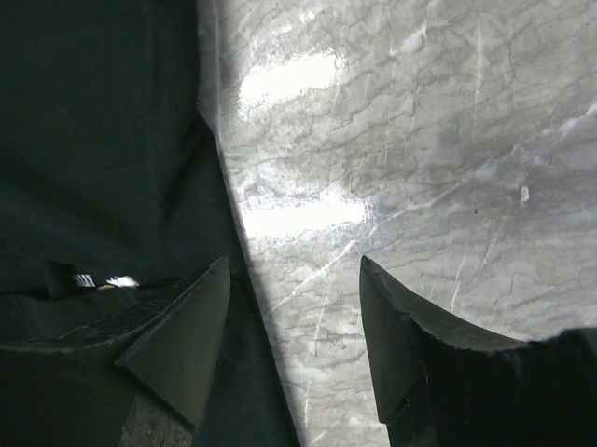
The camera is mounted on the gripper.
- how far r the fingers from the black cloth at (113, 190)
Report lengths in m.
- Distance from the fingertips to the black cloth at (113, 190): 0.133 m.
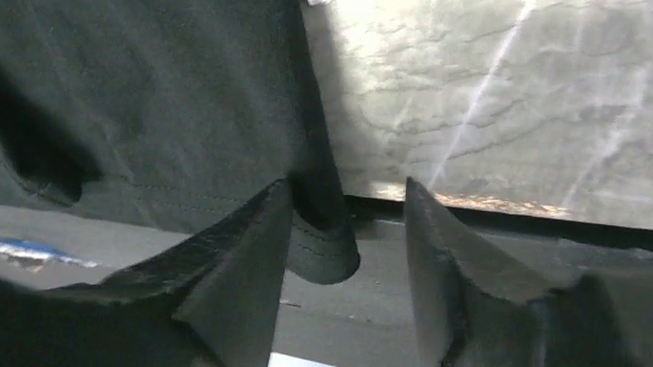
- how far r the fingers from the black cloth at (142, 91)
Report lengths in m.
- Distance from the fingertips to the black cloth at (142, 91): 0.075 m.
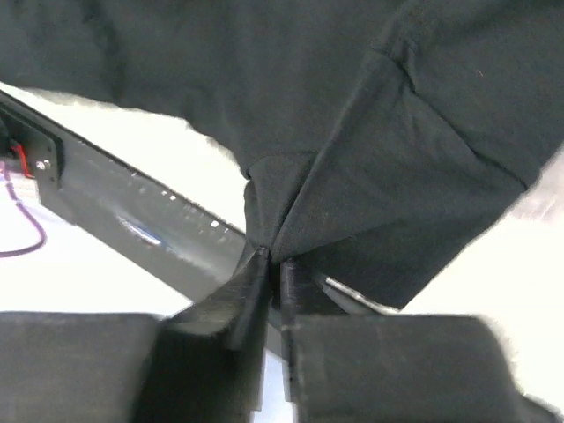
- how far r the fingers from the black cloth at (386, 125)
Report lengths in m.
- Distance from the fingertips to the black cloth at (386, 125): 0.112 m.
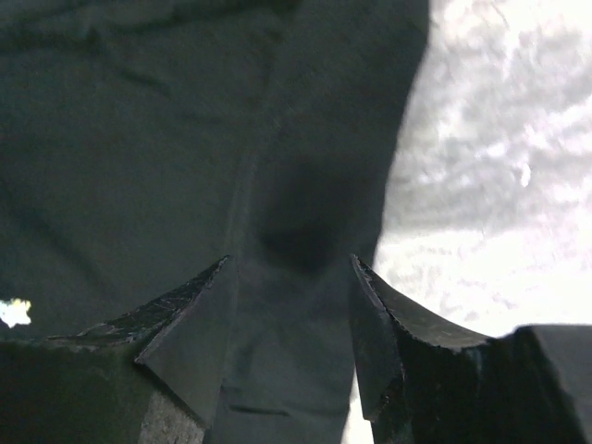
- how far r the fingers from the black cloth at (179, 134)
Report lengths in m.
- Distance from the fingertips to the black cloth at (179, 134): 0.084 m.
